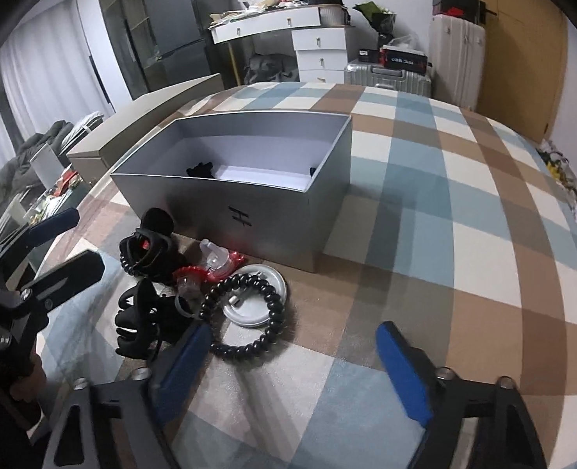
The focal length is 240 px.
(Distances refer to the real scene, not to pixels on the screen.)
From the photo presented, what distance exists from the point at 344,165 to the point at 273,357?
0.134m

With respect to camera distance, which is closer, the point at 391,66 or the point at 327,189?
the point at 327,189

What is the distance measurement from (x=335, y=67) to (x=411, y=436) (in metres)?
1.689

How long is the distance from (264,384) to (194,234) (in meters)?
0.122

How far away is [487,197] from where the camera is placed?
17.5cm

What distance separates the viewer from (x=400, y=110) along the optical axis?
31.4 cm

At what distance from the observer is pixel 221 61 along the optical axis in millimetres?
1519

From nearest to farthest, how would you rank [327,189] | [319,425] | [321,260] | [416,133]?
1. [319,425]
2. [327,189]
3. [321,260]
4. [416,133]

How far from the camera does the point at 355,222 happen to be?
17.4cm

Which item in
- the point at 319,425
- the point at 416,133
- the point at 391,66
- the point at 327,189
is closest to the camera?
the point at 319,425

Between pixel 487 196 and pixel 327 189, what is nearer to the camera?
pixel 327 189

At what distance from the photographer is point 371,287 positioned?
138mm

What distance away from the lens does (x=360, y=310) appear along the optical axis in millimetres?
129

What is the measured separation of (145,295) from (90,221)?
233mm

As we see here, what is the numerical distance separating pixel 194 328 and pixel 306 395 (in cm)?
6.6

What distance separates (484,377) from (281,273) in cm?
14.7

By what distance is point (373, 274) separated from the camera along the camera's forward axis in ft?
0.471

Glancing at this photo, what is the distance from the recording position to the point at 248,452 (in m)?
0.084

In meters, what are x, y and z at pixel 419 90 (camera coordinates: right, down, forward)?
(0.657, -0.763, 0.946)

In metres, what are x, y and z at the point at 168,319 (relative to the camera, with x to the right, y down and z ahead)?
(-0.071, 0.048, 0.123)

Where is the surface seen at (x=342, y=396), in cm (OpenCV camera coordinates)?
(2.7, 8.1, 9.9)

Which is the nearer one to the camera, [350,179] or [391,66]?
[350,179]

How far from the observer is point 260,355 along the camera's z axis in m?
0.120
